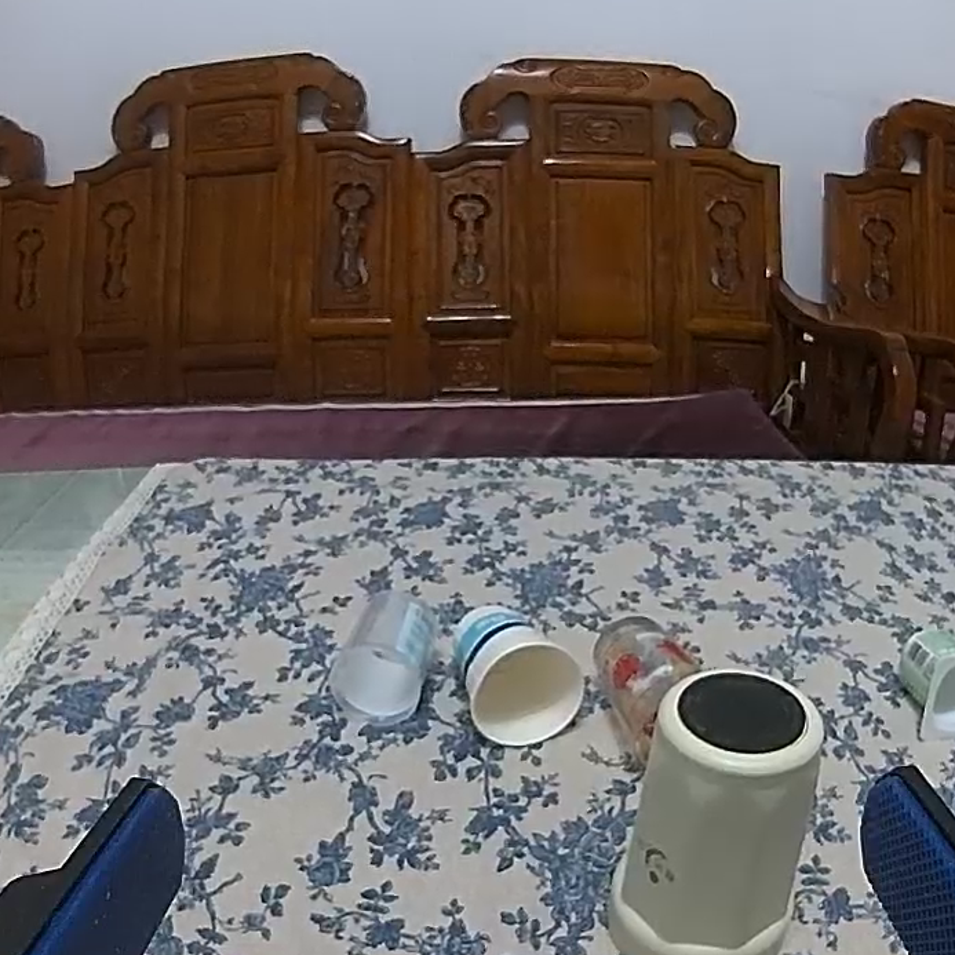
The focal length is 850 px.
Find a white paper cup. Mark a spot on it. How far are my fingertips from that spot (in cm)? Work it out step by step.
Where the fingertips would meet: at (524, 762), depth ≈ 13.1 cm
White paper cup: at (522, 685), depth ≈ 51.2 cm
Ahead = object depth - fingertip depth = 51.2 - 13.1 = 38.1 cm
Right of the fingertips ≈ -0.2 cm
Down from the fingertips ≈ 5.3 cm
Straight-line distance = sqrt(ahead^2 + right^2 + down^2) = sqrt(38.1^2 + (-0.2)^2 + 5.3^2) = 38.5 cm
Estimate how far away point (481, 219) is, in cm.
150.8
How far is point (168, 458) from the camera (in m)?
1.270
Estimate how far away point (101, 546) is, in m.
0.739
